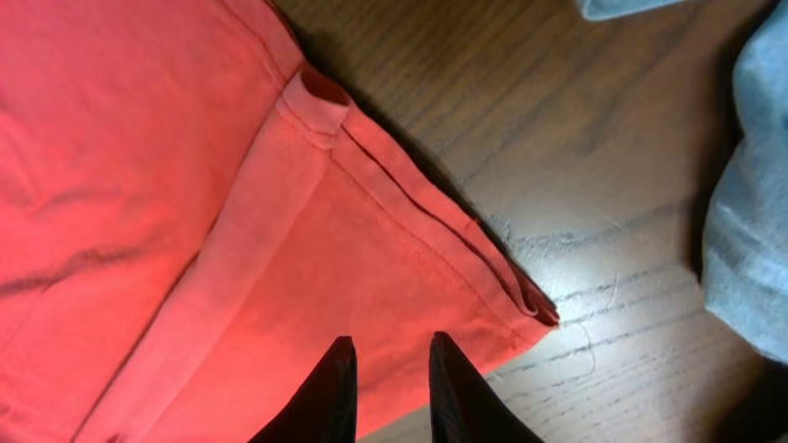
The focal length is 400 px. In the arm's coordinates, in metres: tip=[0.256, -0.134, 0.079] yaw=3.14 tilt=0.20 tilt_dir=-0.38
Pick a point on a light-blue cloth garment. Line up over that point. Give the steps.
Light-blue cloth garment: at (745, 235)
Where the gripper would land: (428, 229)
Offset right in the image ≈ 0.106 m
Offset up in the image ≈ 0.016 m
Image right, in the arm's axes = (cos(yaw), sin(yaw)) = (cos(3.14), sin(3.14)) = (-1.000, 0.002)
Image up, in the arm's axes = (-sin(yaw), cos(yaw)) = (-0.002, -1.000)
Move = offset right × image right + offset up × image up = 0.106 × (-1.000, 0.002) + 0.016 × (-0.002, -1.000) = (-0.106, -0.016) m
New position = tip + move = (0.256, -0.134) + (-0.106, -0.016) = (0.150, -0.150) m
Distance to move = √((-0.106)² + (-0.016)²) = 0.107 m
Lined up before the move (within 0.02 m)? 0.107 ≥ 0.02, so no
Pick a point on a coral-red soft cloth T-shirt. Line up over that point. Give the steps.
Coral-red soft cloth T-shirt: at (230, 231)
Where the gripper would land: (428, 229)
Offset right in the image ≈ -0.100 m
Offset up in the image ≈ -0.010 m
Image right, in the arm's axes = (cos(yaw), sin(yaw)) = (cos(3.14), sin(3.14)) = (-1.000, 0.002)
Image up, in the arm's axes = (-sin(yaw), cos(yaw)) = (-0.002, -1.000)
Move = offset right × image right + offset up × image up = -0.100 × (-1.000, 0.002) + (-0.010) × (-0.002, -1.000) = (0.100, 0.010) m
New position = tip + move = (0.256, -0.134) + (0.100, 0.010) = (0.356, -0.124) m
Distance to move = √(0.100² + 0.010²) = 0.100 m
Lined up before the move (within 0.02 m)? 0.100 ≥ 0.02, so no
